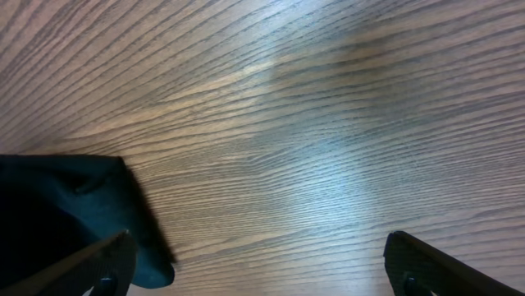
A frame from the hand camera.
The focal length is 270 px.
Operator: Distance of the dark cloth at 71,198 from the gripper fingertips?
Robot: Something like 27.2 cm.
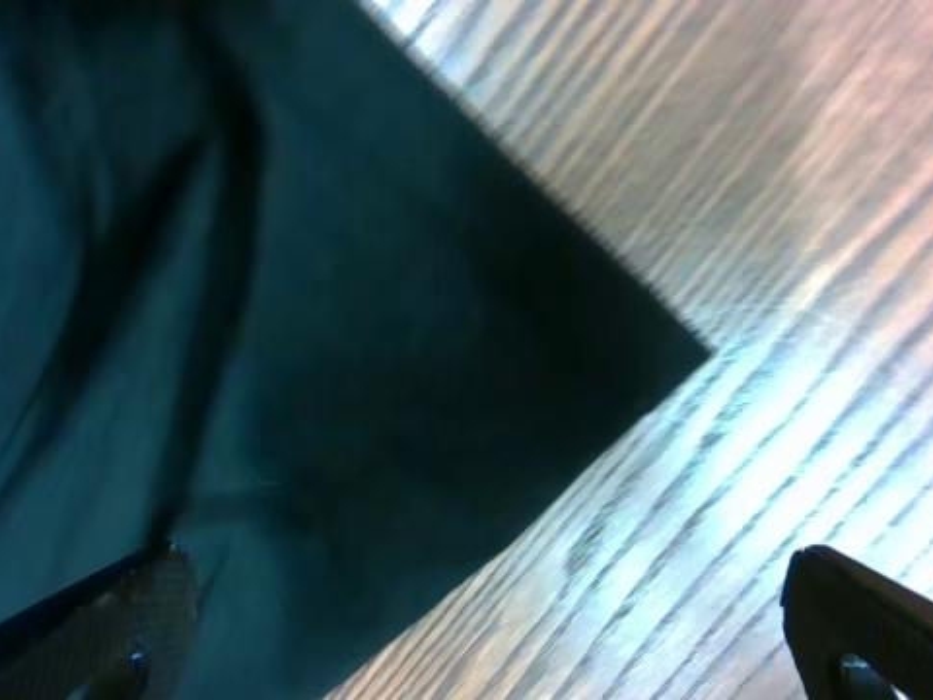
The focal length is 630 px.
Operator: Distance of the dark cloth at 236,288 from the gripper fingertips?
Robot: Something like 8.7 cm.
